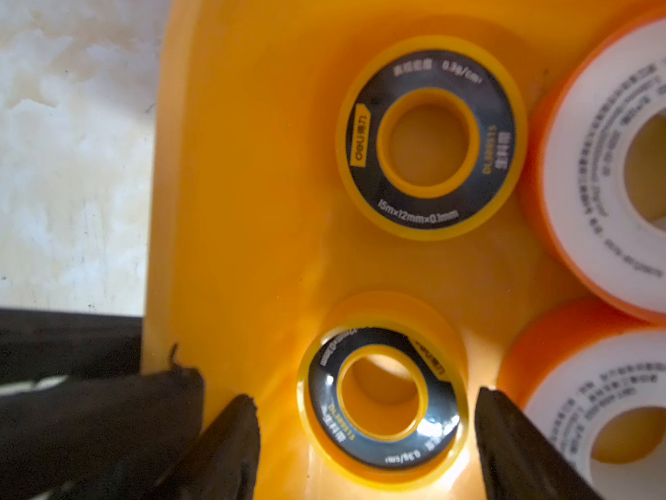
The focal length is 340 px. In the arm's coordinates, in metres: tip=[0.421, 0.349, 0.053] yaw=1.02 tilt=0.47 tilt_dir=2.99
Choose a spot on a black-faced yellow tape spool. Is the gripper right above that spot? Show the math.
Black-faced yellow tape spool: at (438, 70)
Where the gripper would land: (384, 372)
Gap right in the picture ≈ 0.018 m
Gap up in the picture ≈ 0.091 m
Picture right, in the arm's axes = (cos(yaw), sin(yaw)) = (cos(1.02), sin(1.02)) = (0.523, 0.852)
Picture up, in the arm's axes = (-sin(yaw), cos(yaw)) = (-0.852, 0.523)
Move = gap right × picture right + gap up × picture up = 0.018 × (0.523, 0.852) + 0.091 × (-0.852, 0.523) = (-0.068, 0.063) m
Goal = tip + move = (0.421, 0.349) + (-0.068, 0.063) = (0.353, 0.412) m
Distance to move = √((-0.068)² + 0.063²) = 0.093 m
Lined up (within 0.02 m)? 0.093 ≥ 0.02, so no
